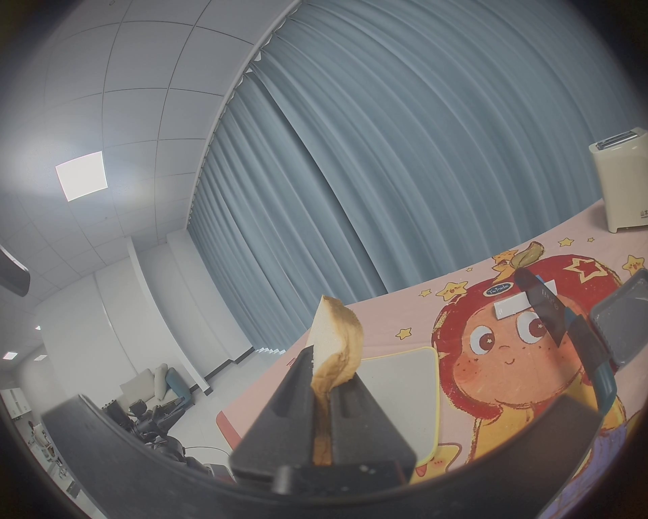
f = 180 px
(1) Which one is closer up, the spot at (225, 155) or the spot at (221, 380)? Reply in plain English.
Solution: Looking at the spot at (225, 155) and the spot at (221, 380), the camera sits closer to the spot at (225, 155).
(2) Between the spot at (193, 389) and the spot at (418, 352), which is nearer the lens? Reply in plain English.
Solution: Looking at the spot at (418, 352) and the spot at (193, 389), what sits nearer the lens is the spot at (418, 352).
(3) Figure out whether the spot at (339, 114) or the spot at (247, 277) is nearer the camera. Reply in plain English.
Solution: Between the spot at (247, 277) and the spot at (339, 114), the lens is nearest to the spot at (339, 114).
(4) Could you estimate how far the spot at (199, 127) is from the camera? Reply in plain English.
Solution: From the lens, the spot at (199, 127) is about 1.42m away.
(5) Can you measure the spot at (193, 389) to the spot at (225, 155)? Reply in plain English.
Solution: The spot at (225, 155) lies at a distance from the spot at (193, 389) of about 3.86m.
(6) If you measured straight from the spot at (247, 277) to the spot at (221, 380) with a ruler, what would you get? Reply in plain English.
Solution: The distance of the spot at (247, 277) from the spot at (221, 380) is about 2.05m.
